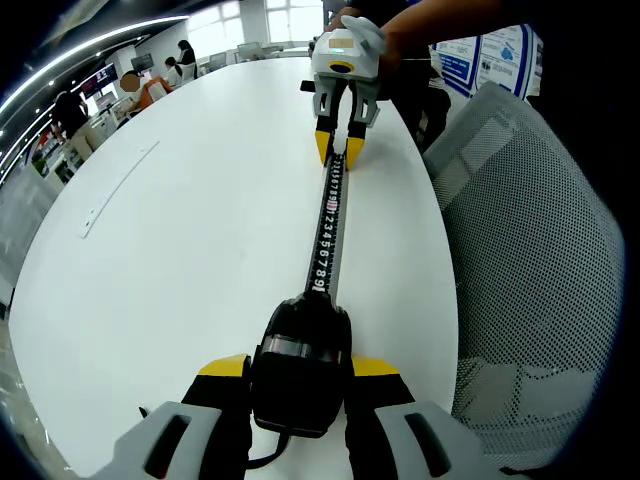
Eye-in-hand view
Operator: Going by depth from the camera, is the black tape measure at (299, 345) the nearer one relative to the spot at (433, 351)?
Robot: Yes.
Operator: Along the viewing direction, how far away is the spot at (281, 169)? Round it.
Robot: Roughly 0.28 m.
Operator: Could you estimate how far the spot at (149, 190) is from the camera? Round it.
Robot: About 0.28 m.
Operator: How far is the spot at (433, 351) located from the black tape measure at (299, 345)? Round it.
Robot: Roughly 0.14 m.
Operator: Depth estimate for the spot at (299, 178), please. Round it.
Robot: The spot at (299, 178) sits about 0.27 m away.
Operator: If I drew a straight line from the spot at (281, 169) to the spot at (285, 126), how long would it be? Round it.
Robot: Approximately 0.14 m.
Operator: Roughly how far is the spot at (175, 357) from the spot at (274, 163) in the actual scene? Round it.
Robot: Estimated: 0.27 m.
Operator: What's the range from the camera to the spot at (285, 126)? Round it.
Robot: Around 0.35 m.
